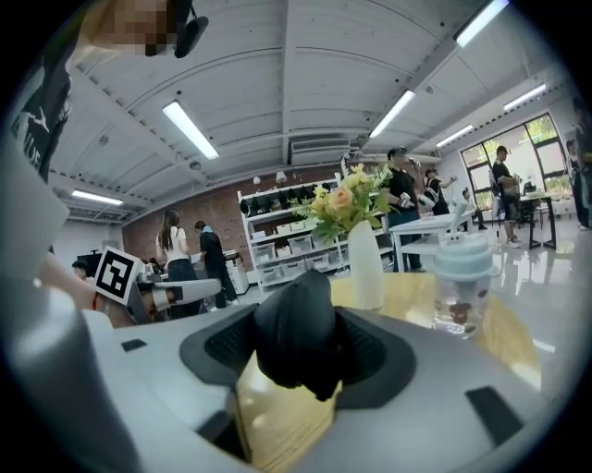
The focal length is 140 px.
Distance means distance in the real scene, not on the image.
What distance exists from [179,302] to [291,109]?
272.1cm

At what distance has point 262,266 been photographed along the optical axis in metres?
2.613

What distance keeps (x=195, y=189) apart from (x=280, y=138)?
8.113 ft

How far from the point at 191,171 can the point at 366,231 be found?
3526 mm

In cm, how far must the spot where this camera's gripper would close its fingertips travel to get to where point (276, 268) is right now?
253.2

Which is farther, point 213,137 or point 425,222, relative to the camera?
point 213,137

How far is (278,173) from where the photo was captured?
2.629m

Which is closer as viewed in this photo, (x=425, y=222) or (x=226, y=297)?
(x=425, y=222)

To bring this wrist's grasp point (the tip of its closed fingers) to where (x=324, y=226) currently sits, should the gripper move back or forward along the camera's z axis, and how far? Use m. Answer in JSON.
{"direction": "forward", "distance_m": 0.208}

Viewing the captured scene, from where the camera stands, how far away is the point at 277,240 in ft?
9.342

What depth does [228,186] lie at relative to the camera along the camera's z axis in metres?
3.091

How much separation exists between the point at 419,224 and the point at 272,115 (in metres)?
2.551

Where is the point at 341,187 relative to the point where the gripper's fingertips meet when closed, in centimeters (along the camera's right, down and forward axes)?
(9.4, -15.3, 15.8)

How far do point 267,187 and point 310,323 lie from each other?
341.3 cm

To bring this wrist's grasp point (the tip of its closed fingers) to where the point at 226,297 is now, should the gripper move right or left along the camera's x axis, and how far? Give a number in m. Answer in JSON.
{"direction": "left", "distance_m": 1.330}

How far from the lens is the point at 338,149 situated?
2743mm

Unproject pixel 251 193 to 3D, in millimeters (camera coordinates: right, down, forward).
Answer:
(-1127, -1054, 3136)

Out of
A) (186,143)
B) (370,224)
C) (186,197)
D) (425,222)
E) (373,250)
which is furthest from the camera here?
(186,197)

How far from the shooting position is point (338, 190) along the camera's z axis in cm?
26.8

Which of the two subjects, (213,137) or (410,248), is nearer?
(410,248)

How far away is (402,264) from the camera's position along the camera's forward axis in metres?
1.243

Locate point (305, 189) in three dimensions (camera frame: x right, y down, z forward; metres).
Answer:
(0.140, -0.922, 2.591)

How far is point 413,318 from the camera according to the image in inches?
8.33

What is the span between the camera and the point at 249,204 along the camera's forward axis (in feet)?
8.421

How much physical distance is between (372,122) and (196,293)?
371.7 cm

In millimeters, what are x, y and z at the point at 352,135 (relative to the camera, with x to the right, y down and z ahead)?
(1250, -2355, 2652)

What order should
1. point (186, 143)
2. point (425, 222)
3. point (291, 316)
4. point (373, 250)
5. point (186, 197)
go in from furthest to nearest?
point (186, 197) → point (186, 143) → point (425, 222) → point (373, 250) → point (291, 316)
